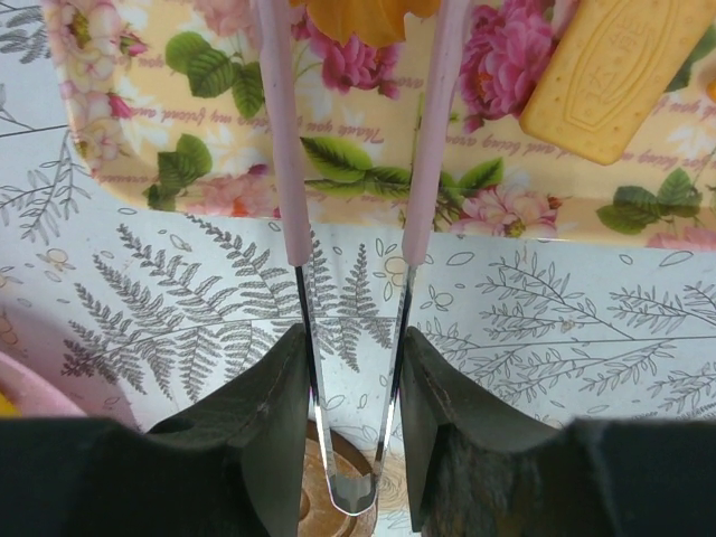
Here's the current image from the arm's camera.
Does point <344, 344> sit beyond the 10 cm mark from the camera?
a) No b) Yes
b)
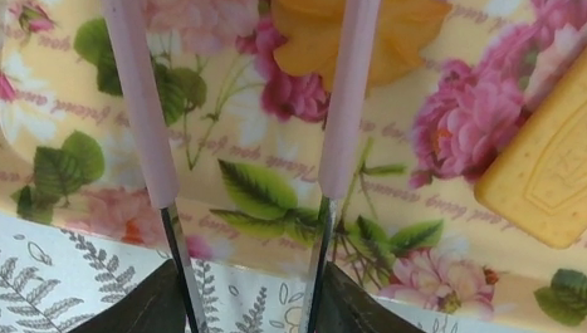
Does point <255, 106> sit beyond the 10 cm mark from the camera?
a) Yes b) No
a)
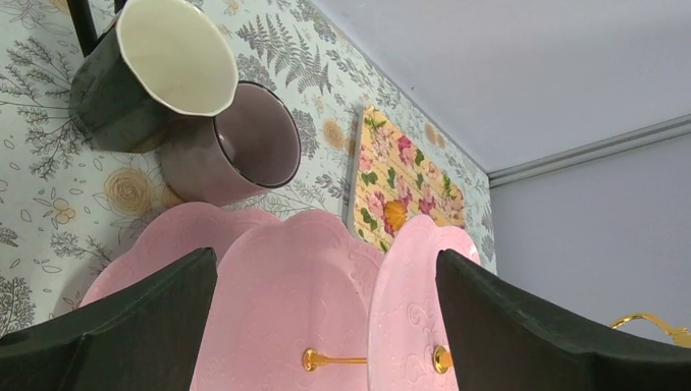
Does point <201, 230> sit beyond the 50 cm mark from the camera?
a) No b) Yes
a)
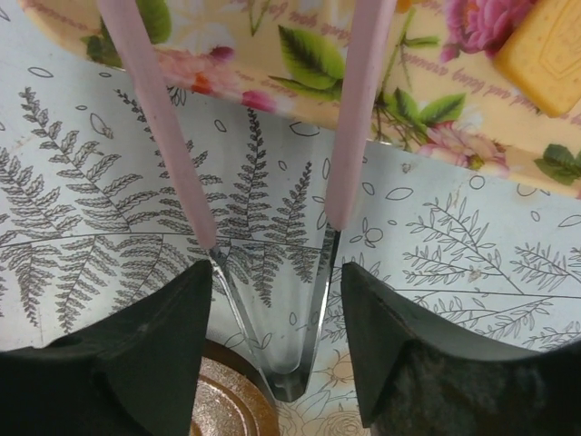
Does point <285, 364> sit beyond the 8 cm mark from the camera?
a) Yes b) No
a)
